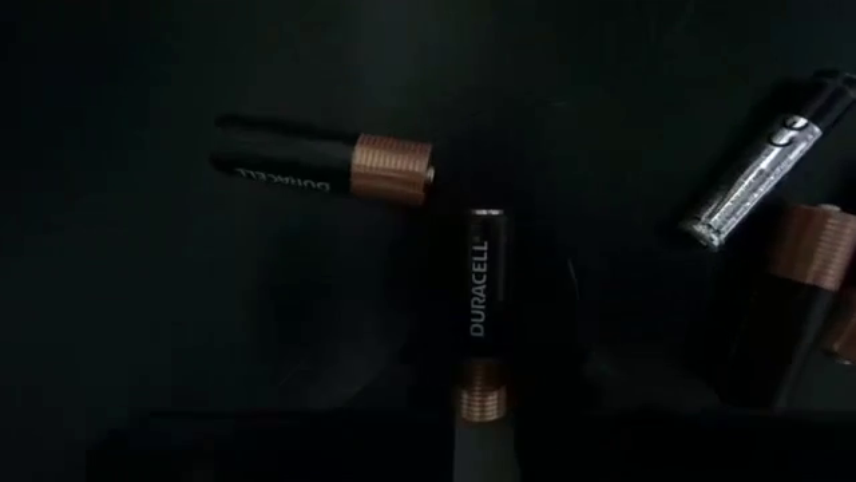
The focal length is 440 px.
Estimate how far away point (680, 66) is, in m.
0.096
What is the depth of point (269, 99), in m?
0.103
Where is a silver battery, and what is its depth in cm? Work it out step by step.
Pixel: (780, 149)
Opposite edges: (697, 238), (807, 119)
Size in pixels = √((807 − 697)² + (238 − 119)²) = 162 px
True size ≈ 3.3 cm
Distance = focal length × true size ÷ size in pixels = 440 × 3.3 ÷ 162 = 9.0 cm
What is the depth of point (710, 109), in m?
0.097
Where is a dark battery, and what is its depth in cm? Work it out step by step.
Pixel: (274, 151)
Opposite edges: (216, 142), (433, 177)
Size in pixels = √((433 − 216)² + (177 − 142)²) = 220 px
True size ≈ 4.9 cm
Distance = focal length × true size ÷ size in pixels = 440 × 4.9 ÷ 220 = 9.8 cm
